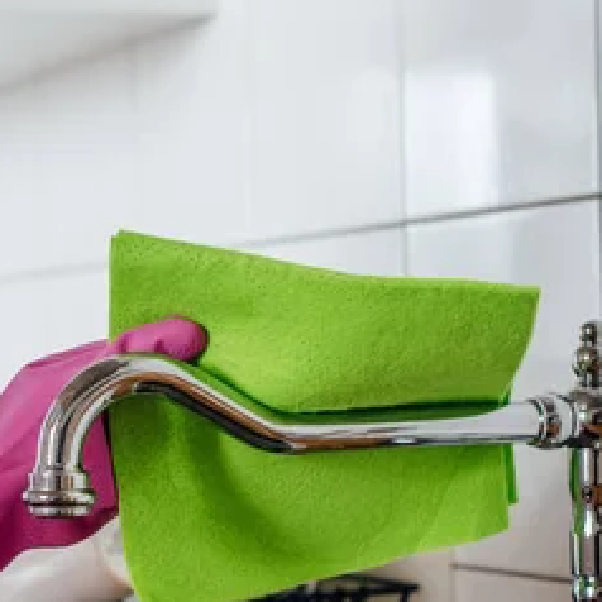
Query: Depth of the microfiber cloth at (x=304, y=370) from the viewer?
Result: approximately 129.1 cm
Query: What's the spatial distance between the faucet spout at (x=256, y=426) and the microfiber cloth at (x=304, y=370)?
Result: approximately 4.1 cm
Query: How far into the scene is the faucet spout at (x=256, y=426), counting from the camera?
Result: approximately 126.6 cm
